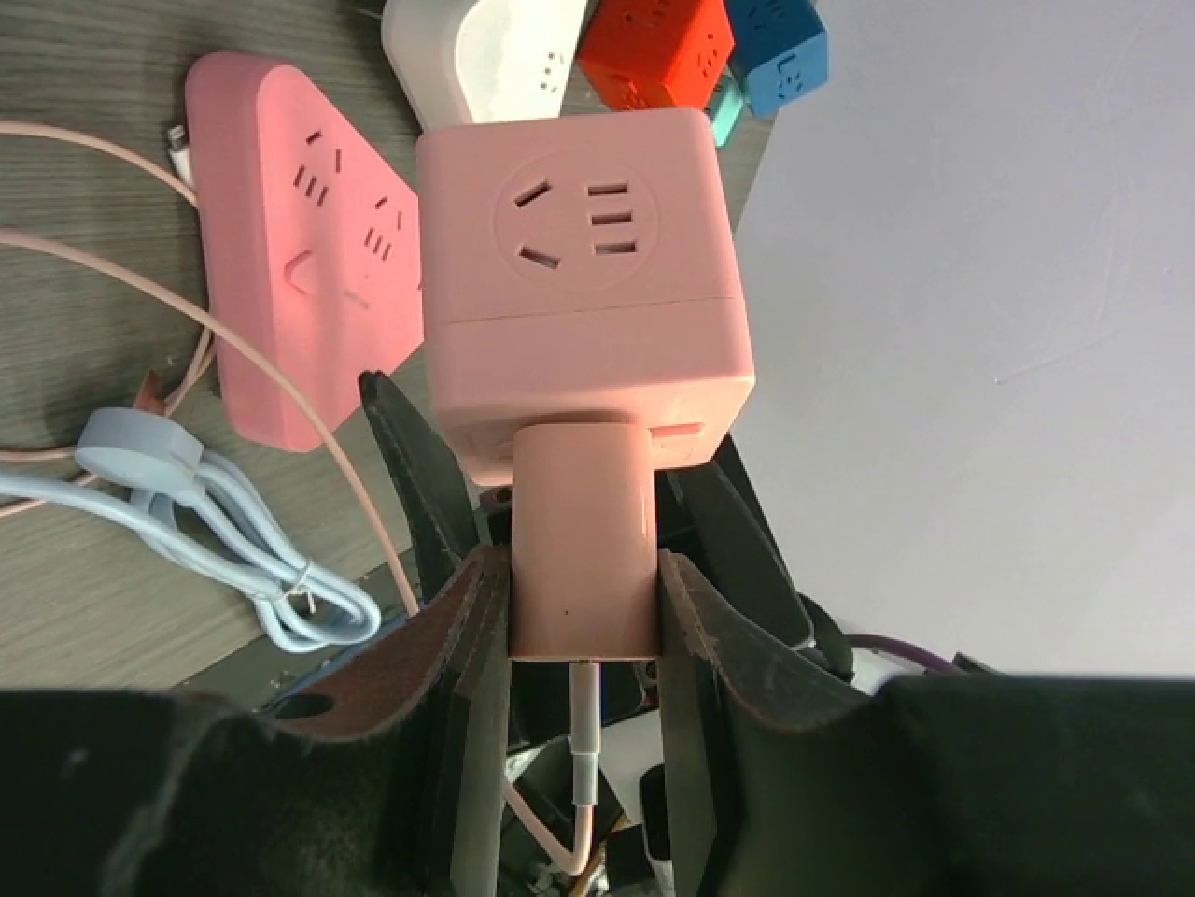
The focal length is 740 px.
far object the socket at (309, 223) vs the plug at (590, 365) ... The socket.
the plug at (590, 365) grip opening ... 5.5 centimetres.
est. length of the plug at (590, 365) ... 10.0 centimetres.
